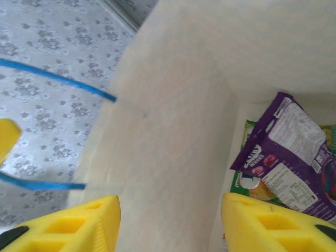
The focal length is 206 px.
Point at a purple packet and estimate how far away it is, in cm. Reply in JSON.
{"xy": [294, 152], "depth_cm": 25.3}
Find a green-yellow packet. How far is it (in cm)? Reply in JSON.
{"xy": [251, 183], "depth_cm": 31.5}
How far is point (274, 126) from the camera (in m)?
0.26
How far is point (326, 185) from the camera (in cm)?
22.1
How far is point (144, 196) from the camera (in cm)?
22.5
